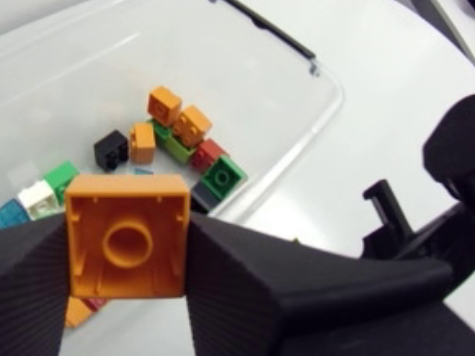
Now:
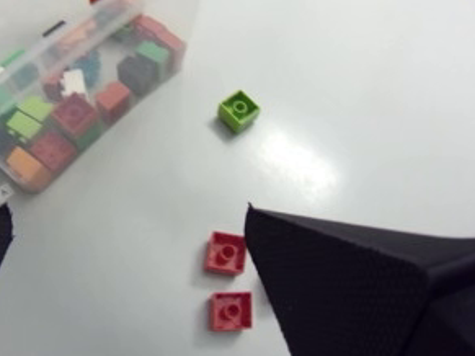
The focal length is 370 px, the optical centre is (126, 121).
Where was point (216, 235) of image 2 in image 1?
out of view
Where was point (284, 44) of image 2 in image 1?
[335, 176]
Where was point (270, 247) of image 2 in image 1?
on the gripper
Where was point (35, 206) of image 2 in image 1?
[75, 343]
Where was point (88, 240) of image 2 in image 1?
out of view
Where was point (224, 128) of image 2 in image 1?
hidden
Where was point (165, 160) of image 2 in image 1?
hidden
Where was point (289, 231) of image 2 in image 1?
on the gripper
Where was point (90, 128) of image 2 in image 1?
hidden
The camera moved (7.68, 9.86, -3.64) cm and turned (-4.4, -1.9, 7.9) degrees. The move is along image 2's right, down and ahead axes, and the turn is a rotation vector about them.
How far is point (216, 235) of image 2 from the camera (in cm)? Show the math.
Same point in image 1: out of view, so can't triangulate
Estimated depth: about 29.8 cm
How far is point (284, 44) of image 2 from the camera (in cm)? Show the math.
Same point in image 1: (335, 176)
Lens distortion: too large to triangulate
Estimated depth: about 43.6 cm
